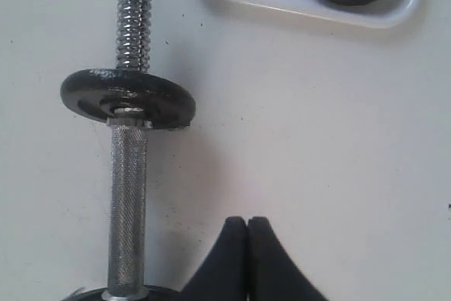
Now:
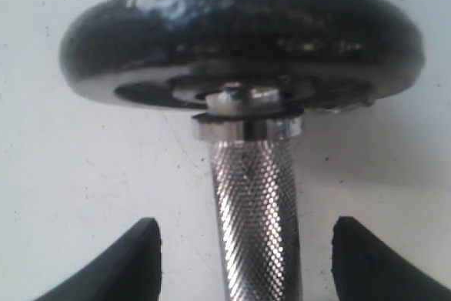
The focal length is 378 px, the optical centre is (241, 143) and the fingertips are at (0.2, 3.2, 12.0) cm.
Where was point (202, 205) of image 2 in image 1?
[106, 176]
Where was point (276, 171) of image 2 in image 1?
[138, 141]
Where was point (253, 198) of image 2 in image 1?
[128, 152]
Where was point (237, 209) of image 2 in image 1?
[120, 157]
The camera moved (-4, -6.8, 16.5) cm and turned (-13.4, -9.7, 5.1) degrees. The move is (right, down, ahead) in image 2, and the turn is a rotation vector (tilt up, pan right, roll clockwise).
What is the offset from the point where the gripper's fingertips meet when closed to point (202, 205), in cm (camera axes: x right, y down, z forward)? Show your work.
In image 1: (106, 176)
Lens distortion: small
Without the rotation = (106, 176) rotated by (13.4, 9.7, -5.1) degrees = (174, 96)
Disparity in y = 96 - 205 = -109 px
Pixels from centre = 96 - 143 = -47 px
Depth = (focal length * move down - pixels from centre * move ahead) / disparity = (378 * (-6.8) - (-47) * 16.5) / (-109) = (-2570.4 - (-775.5)) / (-109) = -1794.9 / (-109) = 16.5 cm
Right of the camera = (x - centre x) * depth / focal length = (202 - 241) * 16.5 / 378 = -1.7 cm
Down from the camera = (y - centre y) * depth / focal length = (205 - 143) * 16.5 / 378 = 2.7 cm
From the fingertips = (right, down, depth) - fingertips = (-1.7, 2.7, 16.5) - (0.2, 3.2, 12.0) = (-1.9, -0.5, 4.5) cm
Between the fingers? no
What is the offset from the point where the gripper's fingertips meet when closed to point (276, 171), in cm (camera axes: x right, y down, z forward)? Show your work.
In image 1: (138, 141)
Lens distortion: small
Without the rotation = (138, 141) rotated by (13.4, 9.7, -5.1) degrees = (199, 59)
Disparity in y = 59 - 171 = -112 px
Pixels from centre = 59 - 143 = -84 px
Depth = (focal length * move down - pixels from centre * move ahead) / disparity = (378 * (-6.8) - (-84) * 16.5) / (-112) = (-2570.4 - (-1386)) / (-112) = -1184.4 / (-112) = 10.6 cm
Right of the camera = (x - centre x) * depth / focal length = (276 - 241) * 10.6 / 378 = 1.0 cm
Down from the camera = (y - centre y) * depth / focal length = (171 - 143) * 10.6 / 378 = 0.8 cm
From the fingertips = (right, down, depth) - fingertips = (1.0, 0.8, 10.6) - (0.2, 3.2, 12.0) = (0.8, -2.4, -1.4) cm
Between the fingers? no
